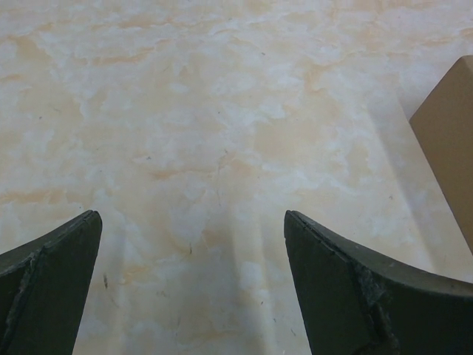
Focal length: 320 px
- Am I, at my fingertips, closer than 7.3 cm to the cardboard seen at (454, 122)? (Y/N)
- N
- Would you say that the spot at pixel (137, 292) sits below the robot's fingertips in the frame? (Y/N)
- Y
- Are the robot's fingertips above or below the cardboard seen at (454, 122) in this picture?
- below
